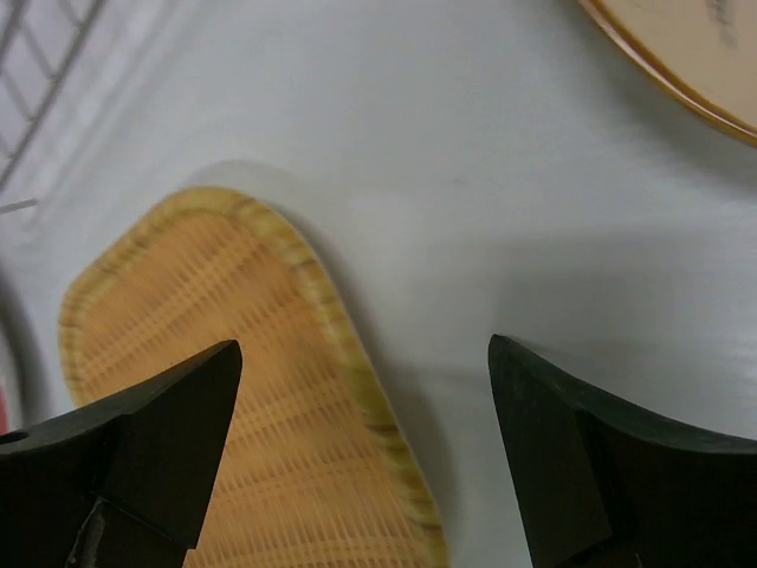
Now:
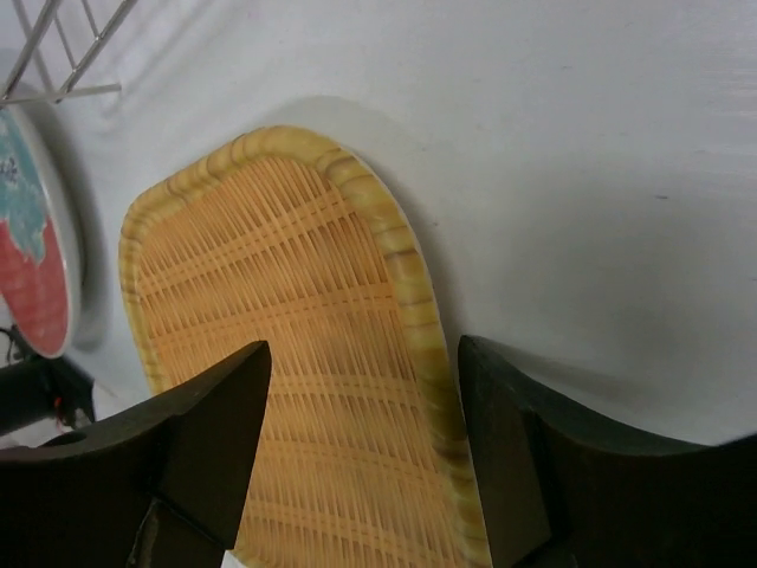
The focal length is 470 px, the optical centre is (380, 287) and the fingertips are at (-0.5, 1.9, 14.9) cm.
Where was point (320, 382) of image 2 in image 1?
[268, 413]
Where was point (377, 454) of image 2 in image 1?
[330, 463]
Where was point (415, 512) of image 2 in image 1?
[373, 506]
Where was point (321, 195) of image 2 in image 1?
[233, 238]
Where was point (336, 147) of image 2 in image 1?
[236, 193]
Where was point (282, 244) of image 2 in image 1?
[210, 292]
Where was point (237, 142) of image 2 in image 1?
[154, 210]
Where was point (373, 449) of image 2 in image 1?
[325, 459]
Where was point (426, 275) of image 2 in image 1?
[328, 279]
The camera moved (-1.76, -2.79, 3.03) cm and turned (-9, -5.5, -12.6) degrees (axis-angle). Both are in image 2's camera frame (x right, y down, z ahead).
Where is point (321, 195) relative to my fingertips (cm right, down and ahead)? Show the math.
Match in image 1: (233, 238)
Lens distortion: small
Without the rotation = (233, 238) rotated by (9, 5.5, 12.6) degrees = (299, 137)
Shift in y = 137 − 195 = -58 px
Pixels from centre = 137 − 287 = -150 px
Depth = (focal length × move down − pixels from centre × move ahead) ÷ shift = (470 × (-2.79) − (-150) × 3.03) ÷ (-58) = (-1311.3 − (-454.5)) ÷ (-58) = -856.8 ÷ (-58) = 14.8 cm
Right of the camera = (x − centre x) × depth ÷ focal length = (321 − 380) × 14.8 ÷ 470 = -1.9 cm
Down from the camera = (y − centre y) × depth ÷ focal length = (195 − 287) × 14.8 ÷ 470 = -2.9 cm
From the fingertips = (right, down, depth) − fingertips = (-1.9, -2.9, 14.8) − (-0.5, 1.9, 14.9) = (-1.4, -4.8, -0.1) cm
Between the fingers? no
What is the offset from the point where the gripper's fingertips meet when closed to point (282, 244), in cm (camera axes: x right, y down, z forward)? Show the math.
Match in image 1: (210, 292)
Lens distortion: small
Without the rotation = (210, 292) rotated by (9, 5.5, 12.6) degrees = (268, 187)
Shift in y = 187 − 244 = -57 px
Pixels from centre = 187 − 287 = -100 px
Depth = (focal length × move down − pixels from centre × move ahead) ÷ shift = (470 × (-2.79) − (-100) × 3.03) ÷ (-57) = (-1311.3 − (-303)) ÷ (-57) = -1008.3 ÷ (-57) = 17.7 cm
Right of the camera = (x − centre x) × depth ÷ focal length = (282 − 380) × 17.7 ÷ 470 = -3.7 cm
Down from the camera = (y − centre y) × depth ÷ focal length = (244 − 287) × 17.7 ÷ 470 = -1.6 cm
From the fingertips = (right, down, depth) − fingertips = (-3.7, -1.6, 17.7) − (-0.5, 1.9, 14.9) = (-3.2, -3.5, 2.8) cm
Between the fingers? no
